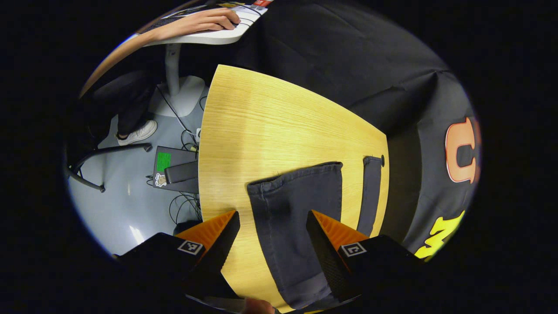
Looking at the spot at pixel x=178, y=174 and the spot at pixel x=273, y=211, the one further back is the spot at pixel x=178, y=174.
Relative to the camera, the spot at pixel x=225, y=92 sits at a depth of 14.6 cm.
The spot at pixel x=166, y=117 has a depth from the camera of 59.3 cm.
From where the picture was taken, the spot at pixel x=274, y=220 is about 16.6 cm away.
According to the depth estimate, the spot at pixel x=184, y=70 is 53.8 cm from the camera.
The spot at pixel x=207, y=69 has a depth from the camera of 57.5 cm.
